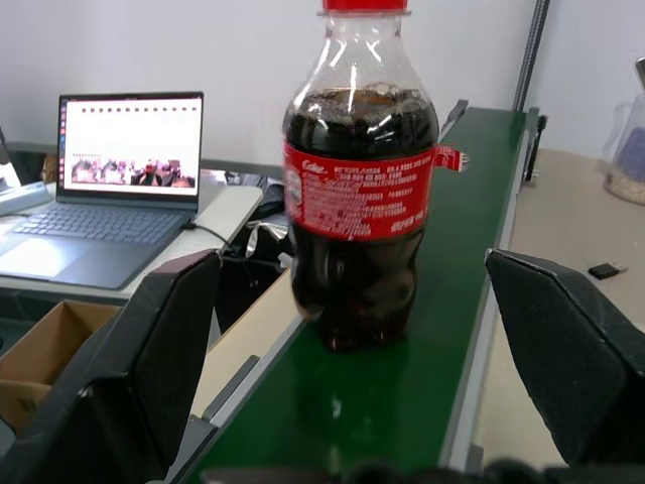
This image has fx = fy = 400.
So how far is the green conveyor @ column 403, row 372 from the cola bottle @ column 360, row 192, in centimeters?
~8.1 centimeters
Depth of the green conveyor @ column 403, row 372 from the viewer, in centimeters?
~17.2 centimeters
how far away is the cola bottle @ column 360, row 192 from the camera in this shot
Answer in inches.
~6.2 inches
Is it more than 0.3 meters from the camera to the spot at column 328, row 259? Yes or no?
No
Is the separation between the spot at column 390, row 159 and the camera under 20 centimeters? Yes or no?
Yes
